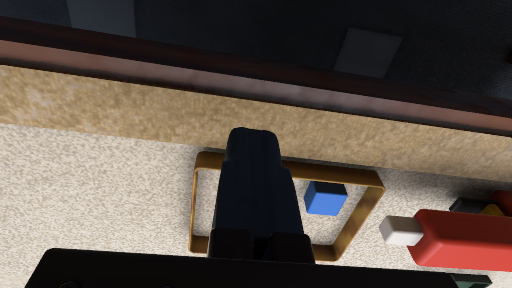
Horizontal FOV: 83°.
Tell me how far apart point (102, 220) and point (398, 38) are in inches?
40.96

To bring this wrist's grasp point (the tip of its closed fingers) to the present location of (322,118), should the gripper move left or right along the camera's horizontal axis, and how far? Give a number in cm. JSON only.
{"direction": "right", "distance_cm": 7.8}

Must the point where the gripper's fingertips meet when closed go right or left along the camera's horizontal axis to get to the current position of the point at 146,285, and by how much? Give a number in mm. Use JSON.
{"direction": "left", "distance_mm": 18}

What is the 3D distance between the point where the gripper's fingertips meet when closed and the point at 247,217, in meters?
0.05

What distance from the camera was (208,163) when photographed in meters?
0.33

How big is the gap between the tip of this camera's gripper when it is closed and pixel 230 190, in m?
0.04

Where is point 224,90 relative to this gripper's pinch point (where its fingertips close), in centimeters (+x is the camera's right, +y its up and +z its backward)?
(-2.9, 6.5, -17.5)

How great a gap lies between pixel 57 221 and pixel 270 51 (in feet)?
2.68

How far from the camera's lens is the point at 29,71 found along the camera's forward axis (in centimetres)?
27.5

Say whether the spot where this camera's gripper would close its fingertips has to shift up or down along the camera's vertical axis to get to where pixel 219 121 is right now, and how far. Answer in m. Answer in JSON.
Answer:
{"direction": "up", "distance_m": 0.033}

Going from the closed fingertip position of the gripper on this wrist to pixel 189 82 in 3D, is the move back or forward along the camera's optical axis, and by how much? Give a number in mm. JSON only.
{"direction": "forward", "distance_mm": 168}

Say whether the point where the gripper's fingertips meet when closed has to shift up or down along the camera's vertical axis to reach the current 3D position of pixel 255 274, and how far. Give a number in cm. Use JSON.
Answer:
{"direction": "down", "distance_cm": 2.0}

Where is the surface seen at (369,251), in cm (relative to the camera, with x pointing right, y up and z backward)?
(19.9, -18.9, -50.5)

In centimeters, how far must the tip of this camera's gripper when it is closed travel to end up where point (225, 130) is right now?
19.9

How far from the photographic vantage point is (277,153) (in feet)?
0.36

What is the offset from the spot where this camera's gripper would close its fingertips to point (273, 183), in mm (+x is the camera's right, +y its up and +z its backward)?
(10, -5, 36)

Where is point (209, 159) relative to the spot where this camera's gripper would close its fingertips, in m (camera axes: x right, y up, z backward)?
(-0.051, -0.010, -0.208)

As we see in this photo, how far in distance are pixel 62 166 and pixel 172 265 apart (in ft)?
1.21

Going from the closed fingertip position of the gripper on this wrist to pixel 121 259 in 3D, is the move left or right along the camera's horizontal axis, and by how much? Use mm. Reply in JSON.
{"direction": "left", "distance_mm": 24}

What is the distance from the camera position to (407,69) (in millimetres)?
1082
